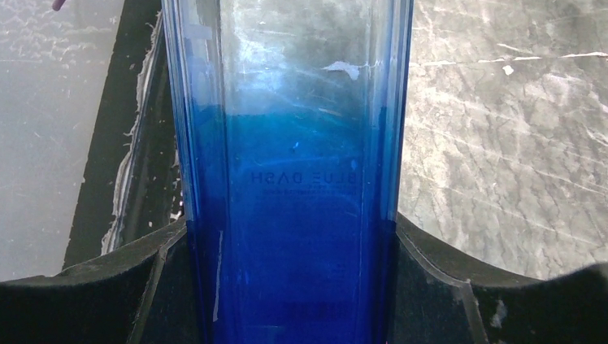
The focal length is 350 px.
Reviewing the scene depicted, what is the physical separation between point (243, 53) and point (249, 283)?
0.219 ft

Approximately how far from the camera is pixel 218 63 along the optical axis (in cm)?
9.5

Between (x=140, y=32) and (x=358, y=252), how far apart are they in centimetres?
36.6

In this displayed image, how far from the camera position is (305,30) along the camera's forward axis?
0.303ft

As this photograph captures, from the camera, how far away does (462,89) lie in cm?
26.1

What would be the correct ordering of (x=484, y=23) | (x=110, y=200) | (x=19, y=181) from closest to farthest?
(x=484, y=23) → (x=110, y=200) → (x=19, y=181)

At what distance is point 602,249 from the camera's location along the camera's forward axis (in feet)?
0.701

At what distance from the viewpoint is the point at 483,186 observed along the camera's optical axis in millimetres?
242

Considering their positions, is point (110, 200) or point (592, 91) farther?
point (110, 200)

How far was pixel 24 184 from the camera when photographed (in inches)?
14.49

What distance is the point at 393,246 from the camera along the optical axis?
101mm

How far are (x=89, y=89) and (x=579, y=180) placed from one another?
0.443 metres

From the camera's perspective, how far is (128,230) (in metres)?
0.318

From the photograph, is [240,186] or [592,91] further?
[592,91]

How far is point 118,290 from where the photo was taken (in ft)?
0.222

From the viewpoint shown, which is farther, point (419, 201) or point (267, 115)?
point (419, 201)

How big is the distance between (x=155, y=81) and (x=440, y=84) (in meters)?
0.265

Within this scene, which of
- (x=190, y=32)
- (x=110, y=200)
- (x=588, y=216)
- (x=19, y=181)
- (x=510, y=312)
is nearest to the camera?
(x=510, y=312)

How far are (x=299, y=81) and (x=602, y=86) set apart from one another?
0.250 metres

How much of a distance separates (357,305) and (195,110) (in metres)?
0.076

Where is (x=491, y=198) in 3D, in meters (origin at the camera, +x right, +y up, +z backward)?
(0.128, -0.018, -0.238)

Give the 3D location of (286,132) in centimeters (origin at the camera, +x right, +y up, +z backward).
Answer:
(-0.5, 1.1, -9.9)

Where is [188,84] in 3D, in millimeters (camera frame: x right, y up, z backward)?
(-32, 24, -98)
